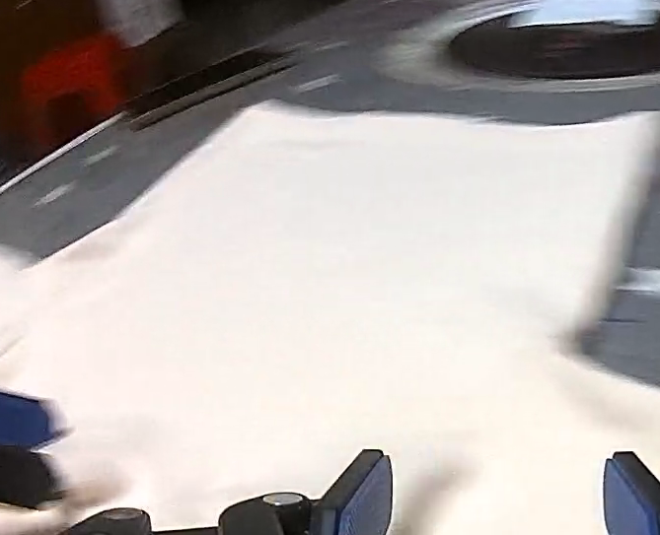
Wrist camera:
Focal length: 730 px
distance point x=278, y=291 and point x=244, y=128
In cm, please. Answer: Roughly 19.9cm.
Give an estimate of the distance between point x=83, y=211 and point x=125, y=114. In cm, please. Answer: Roughly 17.2cm.
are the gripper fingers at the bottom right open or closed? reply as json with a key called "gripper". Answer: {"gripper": "open"}
The shirt at x=348, y=276 vs point x=436, y=120, which is nearer the lens? Answer: The shirt at x=348, y=276.
Roughly how far is the shirt at x=348, y=276 from point x=436, y=120 in the actual scene, in cm? Answer: Roughly 16.2cm.
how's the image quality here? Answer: blurry, with the fabric quite bright
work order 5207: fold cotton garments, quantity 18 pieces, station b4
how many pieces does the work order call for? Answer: the work order calls for 18 pieces.
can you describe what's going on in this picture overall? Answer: a pale cream or white piece of fabric, which looks like a shirt, is spread out on a dark grey surface with some white marks on it. blue and black gripper parts poke in along the bottom and left edges. there's a round dark thing with a pale rim at the top right and something red in the dim background at the top left.
